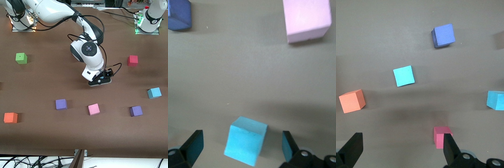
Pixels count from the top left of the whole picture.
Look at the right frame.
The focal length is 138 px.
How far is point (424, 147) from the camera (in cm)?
56.8
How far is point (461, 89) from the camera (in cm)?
53.2
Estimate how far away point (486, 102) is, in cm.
54.2
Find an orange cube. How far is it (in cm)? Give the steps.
Pixel: (352, 100)
Endpoints: (341, 104), (364, 98)
Size in the image = √((364 - 341)² + (104 - 98)²) = 24 px
Actual size ≈ 8.3 cm
Distance from the camera = focal length × actual size / size in the image = 138 × 8.3 / 24 = 47.7 cm
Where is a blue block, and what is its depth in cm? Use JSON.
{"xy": [403, 75], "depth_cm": 45.9}
